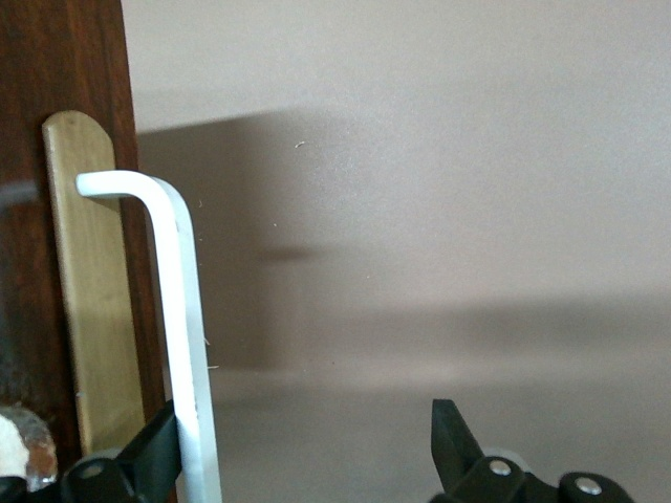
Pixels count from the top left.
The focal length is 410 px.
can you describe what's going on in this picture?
a dark brown wooden panel stands on the left, with a pale rounded strip and a bent white bar in front of it. the rest is mostly a plain greyish surface with soft shadows and a few tiny specks. two black gripper fingers poke in from the bottom edge.
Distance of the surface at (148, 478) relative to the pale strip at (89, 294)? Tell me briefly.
approx 6.1 centimeters
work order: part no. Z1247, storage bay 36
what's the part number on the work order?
the part number is Z1247.
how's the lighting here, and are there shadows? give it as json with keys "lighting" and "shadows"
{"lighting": "dim and uneven", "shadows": true}
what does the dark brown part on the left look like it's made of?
it looks like wood, or something with a wood-grain finish.
